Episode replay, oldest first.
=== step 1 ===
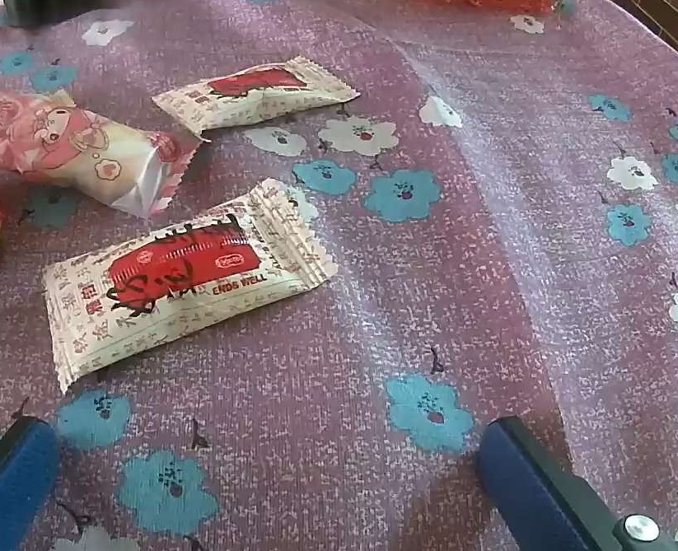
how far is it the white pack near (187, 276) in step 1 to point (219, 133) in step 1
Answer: 0.070 m
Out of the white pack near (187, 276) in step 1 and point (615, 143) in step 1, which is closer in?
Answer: the white pack near (187, 276) in step 1
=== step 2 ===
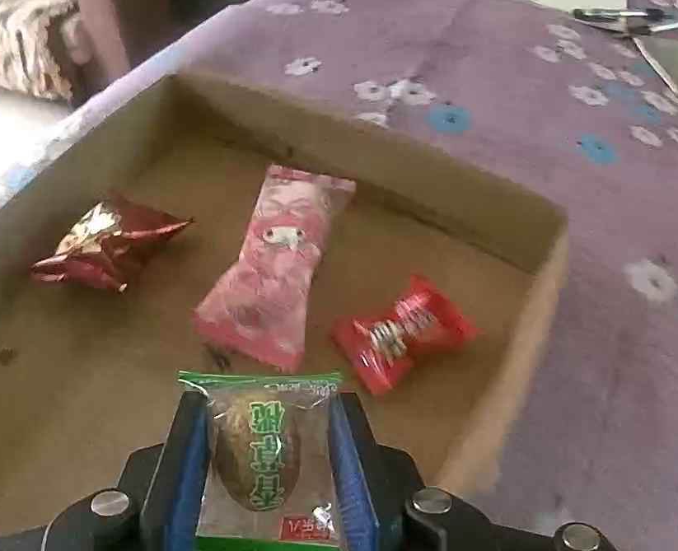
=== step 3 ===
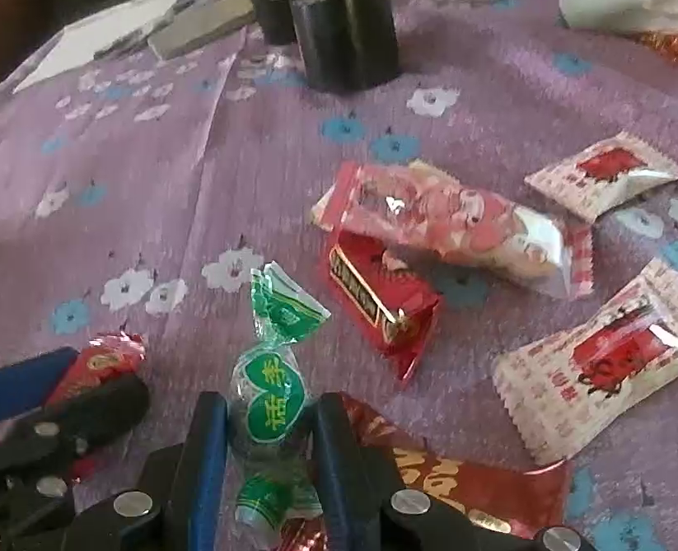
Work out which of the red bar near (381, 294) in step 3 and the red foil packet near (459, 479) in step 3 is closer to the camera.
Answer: the red foil packet
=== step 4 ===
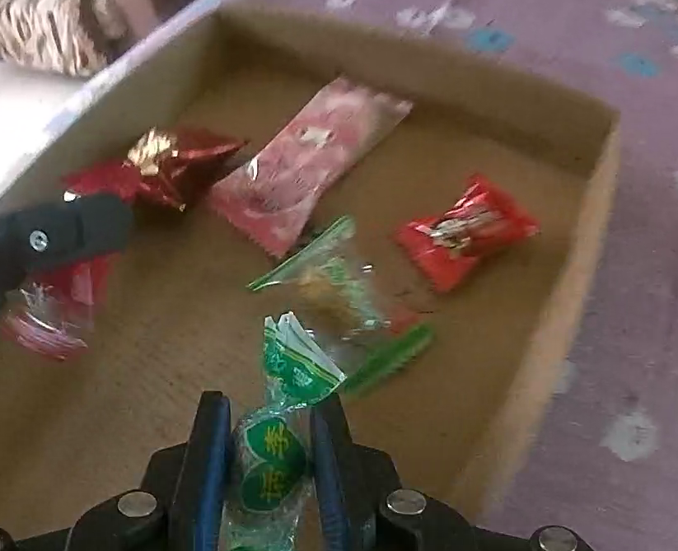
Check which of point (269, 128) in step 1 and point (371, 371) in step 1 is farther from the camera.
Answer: point (269, 128) in step 1
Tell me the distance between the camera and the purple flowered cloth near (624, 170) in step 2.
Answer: 0.241 m
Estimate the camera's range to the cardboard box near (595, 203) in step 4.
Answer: 0.152 m
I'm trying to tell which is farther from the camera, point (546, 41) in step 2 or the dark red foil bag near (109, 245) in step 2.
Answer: point (546, 41) in step 2
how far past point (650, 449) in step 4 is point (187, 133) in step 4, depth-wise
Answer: 0.058 m
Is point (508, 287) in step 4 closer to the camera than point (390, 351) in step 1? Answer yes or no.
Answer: no
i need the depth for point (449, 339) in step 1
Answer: 0.131 m
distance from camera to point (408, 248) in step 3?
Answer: 0.163 m
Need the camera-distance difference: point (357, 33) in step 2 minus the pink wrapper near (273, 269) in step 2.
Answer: 0.127 m
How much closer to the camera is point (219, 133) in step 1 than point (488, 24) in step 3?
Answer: 0.107 m
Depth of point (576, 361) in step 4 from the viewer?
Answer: 0.155 m
